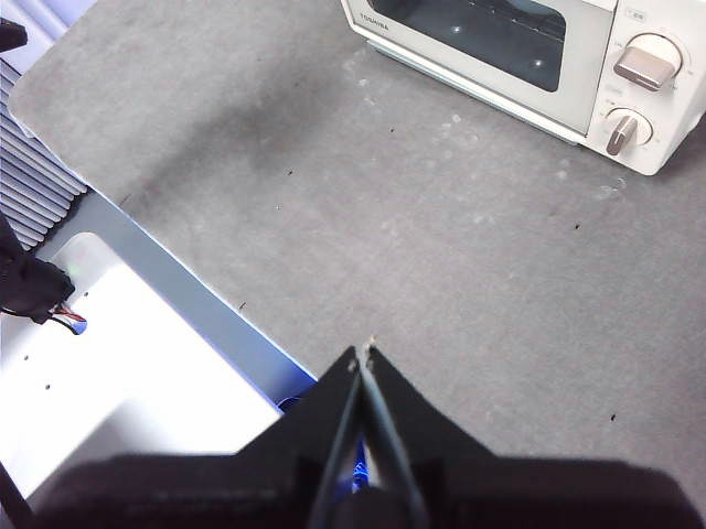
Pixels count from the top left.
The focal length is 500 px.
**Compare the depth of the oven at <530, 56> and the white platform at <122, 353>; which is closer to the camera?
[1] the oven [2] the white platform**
[1] the oven

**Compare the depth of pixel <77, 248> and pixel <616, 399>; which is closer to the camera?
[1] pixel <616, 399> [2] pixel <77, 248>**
[1] pixel <616, 399>

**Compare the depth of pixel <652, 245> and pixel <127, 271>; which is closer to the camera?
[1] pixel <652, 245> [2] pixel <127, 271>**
[1] pixel <652, 245>

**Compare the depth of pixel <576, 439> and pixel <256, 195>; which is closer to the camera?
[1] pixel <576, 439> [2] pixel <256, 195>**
[1] pixel <576, 439>

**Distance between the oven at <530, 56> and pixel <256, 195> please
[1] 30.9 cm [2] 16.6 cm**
[1] 30.9 cm

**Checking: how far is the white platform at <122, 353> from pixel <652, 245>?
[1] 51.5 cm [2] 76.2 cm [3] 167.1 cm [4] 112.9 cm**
[1] 51.5 cm

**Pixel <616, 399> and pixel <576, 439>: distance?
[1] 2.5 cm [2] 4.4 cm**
[2] 4.4 cm

